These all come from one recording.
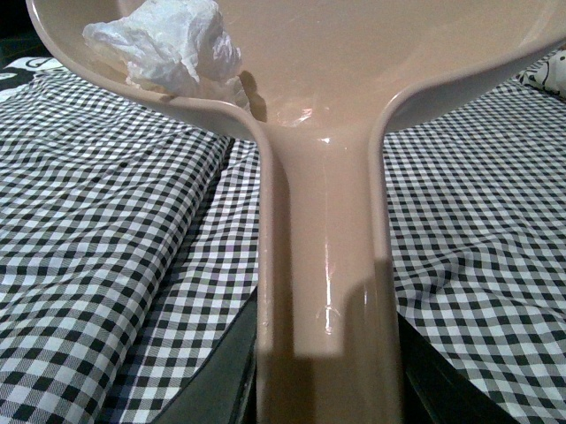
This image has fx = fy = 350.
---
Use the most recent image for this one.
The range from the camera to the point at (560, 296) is 39.3 cm.
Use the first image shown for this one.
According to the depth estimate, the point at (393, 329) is 7.4 cm from the camera.
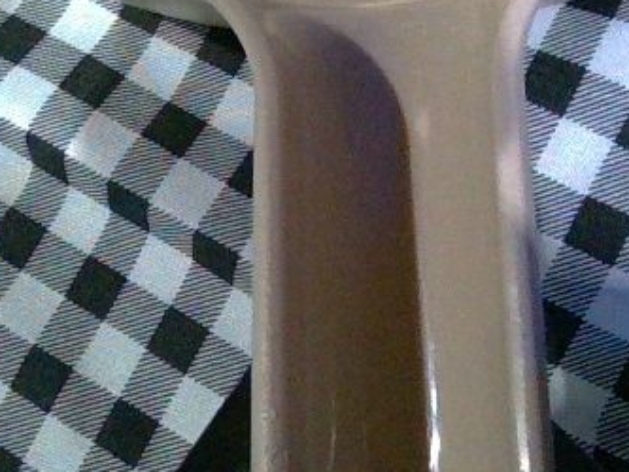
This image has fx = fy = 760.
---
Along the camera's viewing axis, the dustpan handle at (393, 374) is 8.7 cm out.
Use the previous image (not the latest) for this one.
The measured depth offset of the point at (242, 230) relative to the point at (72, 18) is 36.6 cm.
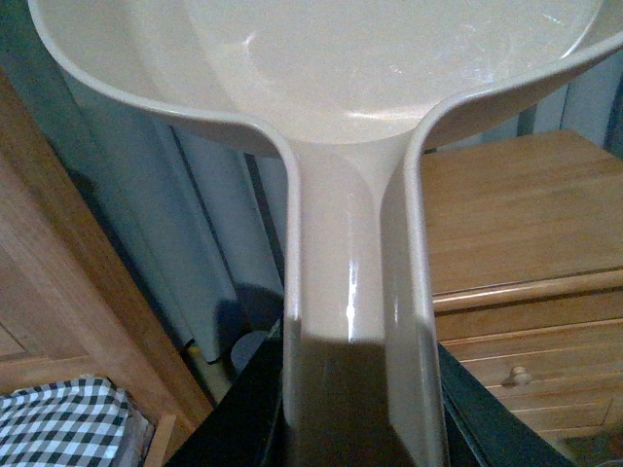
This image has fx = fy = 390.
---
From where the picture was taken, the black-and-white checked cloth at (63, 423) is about 46.2 cm away.
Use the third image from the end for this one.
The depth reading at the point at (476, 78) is 9.1 cm.
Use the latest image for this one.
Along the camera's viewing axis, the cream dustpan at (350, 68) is 16.5 cm out.
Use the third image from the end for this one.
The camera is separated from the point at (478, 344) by 35.2 cm.
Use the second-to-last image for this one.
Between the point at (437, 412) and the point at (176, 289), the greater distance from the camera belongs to the point at (176, 289).
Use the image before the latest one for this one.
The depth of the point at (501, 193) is 7.8 cm.
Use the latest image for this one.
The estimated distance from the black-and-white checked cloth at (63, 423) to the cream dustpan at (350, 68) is 52.4 cm.
